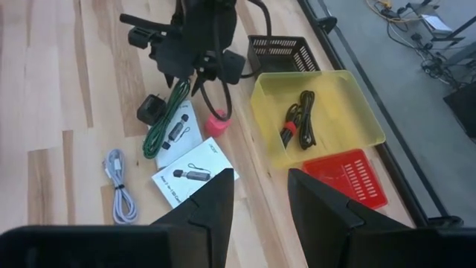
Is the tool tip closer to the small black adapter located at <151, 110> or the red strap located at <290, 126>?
The small black adapter is the nearer one.

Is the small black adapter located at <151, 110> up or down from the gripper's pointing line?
Shift down.

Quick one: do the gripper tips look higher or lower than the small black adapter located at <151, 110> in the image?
The gripper tips are lower in the image.

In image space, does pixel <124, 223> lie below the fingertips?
Yes.

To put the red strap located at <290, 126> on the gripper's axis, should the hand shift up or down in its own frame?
The gripper should go down.

